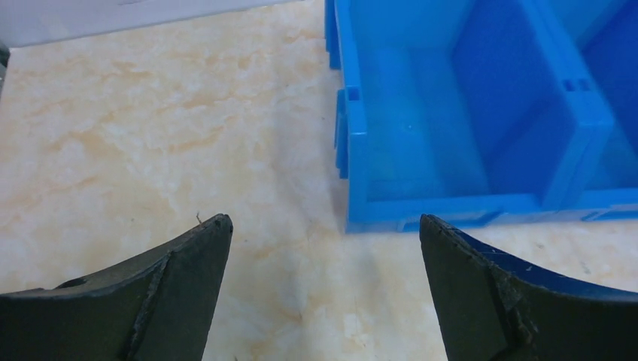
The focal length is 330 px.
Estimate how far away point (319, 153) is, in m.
0.316
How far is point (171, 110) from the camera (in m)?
0.339
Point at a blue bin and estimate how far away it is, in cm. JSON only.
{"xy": [472, 129], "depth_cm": 32.2}
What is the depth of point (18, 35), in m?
0.385
